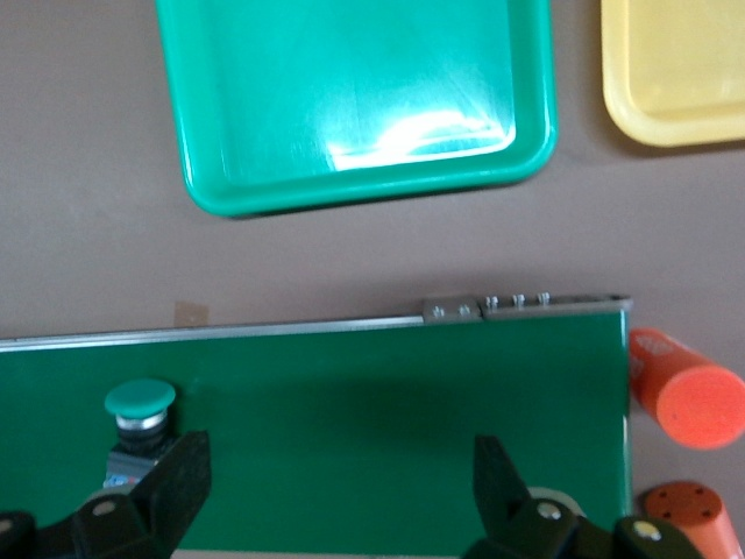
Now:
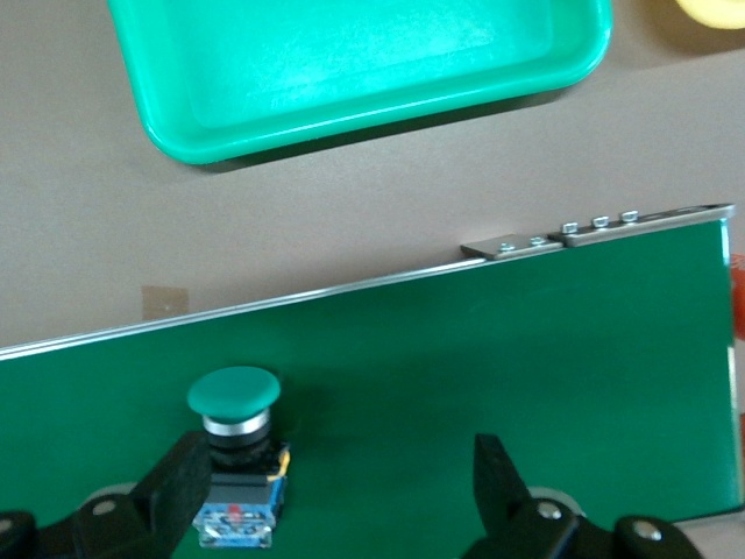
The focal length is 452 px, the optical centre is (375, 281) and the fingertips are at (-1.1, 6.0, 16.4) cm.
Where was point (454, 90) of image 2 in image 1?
[424, 176]
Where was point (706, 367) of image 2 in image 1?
[603, 423]
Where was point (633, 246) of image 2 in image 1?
[543, 324]
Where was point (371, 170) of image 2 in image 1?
[358, 230]
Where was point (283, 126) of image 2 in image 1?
[291, 192]
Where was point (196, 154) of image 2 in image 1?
[219, 208]
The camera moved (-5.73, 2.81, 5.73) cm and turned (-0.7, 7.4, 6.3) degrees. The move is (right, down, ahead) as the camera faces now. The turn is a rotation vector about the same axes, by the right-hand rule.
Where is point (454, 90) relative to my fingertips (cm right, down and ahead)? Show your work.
Match in image 1: (424, 176)
Lens distortion: small
Corrected for the turn = (424, 176) rotated by (0.7, -7.4, -6.3) degrees = (354, 169)
Shift in x = 354 - 454 = -100 px
Pixels from centre = 354 - 375 = -21 px
Depth = (focal length * move right - pixels from centre * move ahead) / shift = (452 * (-5.73) - (-21) * 5.73) / (-100) = (-2589.96 - (-120.33)) / (-100) = -2469.63 / (-100) = 24.7 cm
Right of the camera = (x - centre x) * depth / focal length = (454 - 375) * 24.7 / 452 = 4.3 cm
Down from the camera = (y - centre y) * depth / focal length = (90 - 281) * 24.7 / 452 = -10.4 cm
From the fingertips = (right, down, depth) - fingertips = (4.3, -10.4, 24.7) - (-1.1, 6.0, 16.4) = (5.4, -16.4, 8.3) cm
Would the fingertips close on that exact spot? no
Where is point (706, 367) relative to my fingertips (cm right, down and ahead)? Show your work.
Match in image 1: (603, 423)
Lens distortion: small
Corrected for the turn = (603, 423) rotated by (0.7, -7.4, -6.3) degrees = (546, 388)
Shift in x = 546 - 706 = -160 px
Pixels from centre = 546 - 375 = 171 px
Depth = (focal length * move right - pixels from centre * move ahead) / shift = (452 * (-5.73) - 171 * 5.73) / (-160) = (-2589.96 - 979.83) / (-160) = -3569.79 / (-160) = 22.3 cm
Right of the camera ≈ 16.5 cm
Down from the camera ≈ 4.3 cm
From the fingertips = (right, down, depth) - fingertips = (16.5, 4.3, 22.3) - (-1.1, 6.0, 16.4) = (17.6, -1.7, 5.9) cm
Would the fingertips close on that exact spot? no
